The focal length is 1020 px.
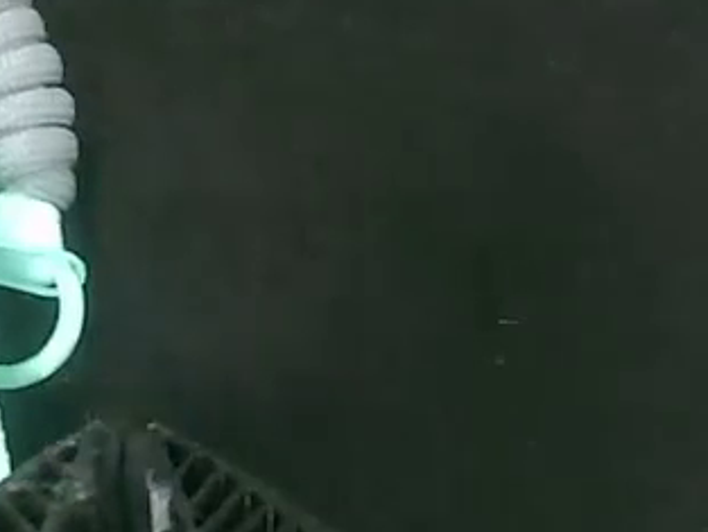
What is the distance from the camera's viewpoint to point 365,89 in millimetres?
183

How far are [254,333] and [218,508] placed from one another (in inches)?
2.03

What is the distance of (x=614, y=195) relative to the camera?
0.198 metres

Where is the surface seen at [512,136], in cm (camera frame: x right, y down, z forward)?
(2.8, -2.3, 19.2)

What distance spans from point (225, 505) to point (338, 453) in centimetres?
5.2

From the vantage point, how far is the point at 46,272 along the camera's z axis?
14.6cm

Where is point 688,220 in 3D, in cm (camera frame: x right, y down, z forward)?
(6.2, -0.8, 20.4)

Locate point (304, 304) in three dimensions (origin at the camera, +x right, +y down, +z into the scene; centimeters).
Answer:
(-0.8, 0.6, 16.9)

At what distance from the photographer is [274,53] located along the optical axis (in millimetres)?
177

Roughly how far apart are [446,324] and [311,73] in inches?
1.92

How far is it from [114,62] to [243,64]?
22 mm

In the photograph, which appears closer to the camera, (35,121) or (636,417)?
(35,121)

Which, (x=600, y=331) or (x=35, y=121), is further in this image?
(x=600, y=331)

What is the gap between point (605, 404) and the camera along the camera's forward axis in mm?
187

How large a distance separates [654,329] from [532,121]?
1.71 inches

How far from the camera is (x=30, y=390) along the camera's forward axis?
14.7 cm

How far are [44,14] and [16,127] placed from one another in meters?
0.026

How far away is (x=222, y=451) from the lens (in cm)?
15.7

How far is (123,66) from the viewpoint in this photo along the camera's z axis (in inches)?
6.52

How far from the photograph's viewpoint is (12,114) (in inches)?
5.70
